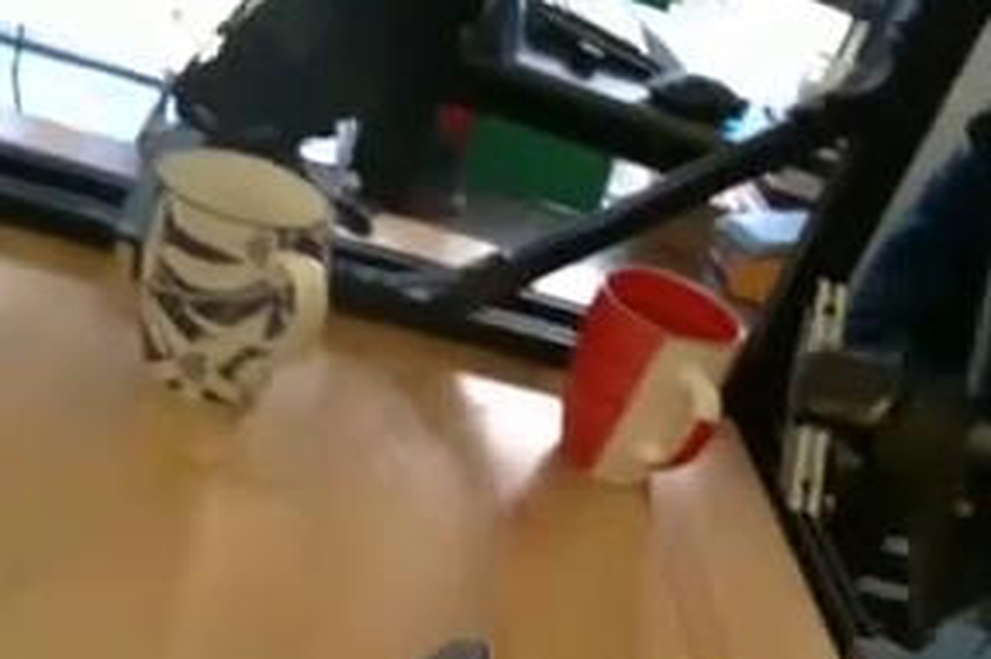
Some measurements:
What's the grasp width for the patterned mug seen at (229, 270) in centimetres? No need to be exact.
Roughly 9cm
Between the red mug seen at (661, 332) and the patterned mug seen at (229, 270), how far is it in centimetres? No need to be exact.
Roughly 22cm
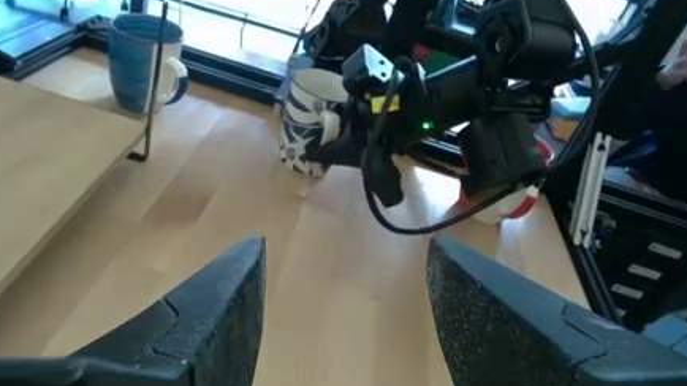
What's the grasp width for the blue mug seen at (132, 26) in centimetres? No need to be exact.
Roughly 9cm
